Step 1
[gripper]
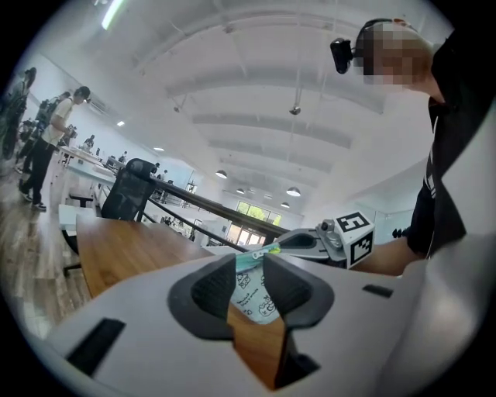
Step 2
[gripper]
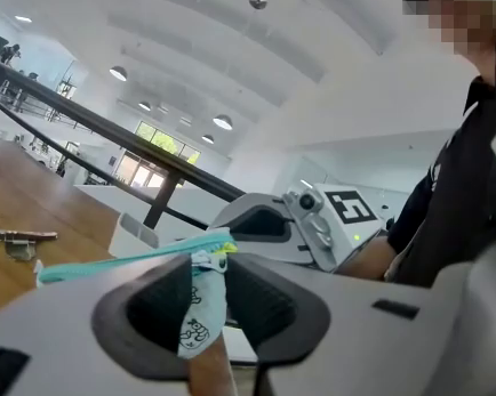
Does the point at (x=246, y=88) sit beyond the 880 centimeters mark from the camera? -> no
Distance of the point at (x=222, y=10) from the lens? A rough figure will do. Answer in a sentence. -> In this image, the depth of the point at (x=222, y=10) is roughly 192 centimeters.
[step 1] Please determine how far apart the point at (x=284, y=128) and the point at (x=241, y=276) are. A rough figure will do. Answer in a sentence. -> Going straight from the point at (x=284, y=128) to the point at (x=241, y=276) covers 370 centimeters.
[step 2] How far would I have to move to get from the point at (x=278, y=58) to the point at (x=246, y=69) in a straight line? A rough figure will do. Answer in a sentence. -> The vector from the point at (x=278, y=58) to the point at (x=246, y=69) has a length of 93 centimeters.
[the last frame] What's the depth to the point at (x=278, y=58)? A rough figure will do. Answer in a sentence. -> The point at (x=278, y=58) sits 280 centimeters from the camera.
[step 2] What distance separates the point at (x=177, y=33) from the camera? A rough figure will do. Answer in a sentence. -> The photo places the point at (x=177, y=33) at a depth of 260 centimeters.
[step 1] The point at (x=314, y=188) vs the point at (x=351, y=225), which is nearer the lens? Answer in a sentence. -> From the camera's viewpoint, the closer of the point at (x=314, y=188) and the point at (x=351, y=225) is the point at (x=351, y=225).
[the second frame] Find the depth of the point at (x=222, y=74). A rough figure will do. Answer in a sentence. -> The depth at the point at (x=222, y=74) is 362 centimeters.
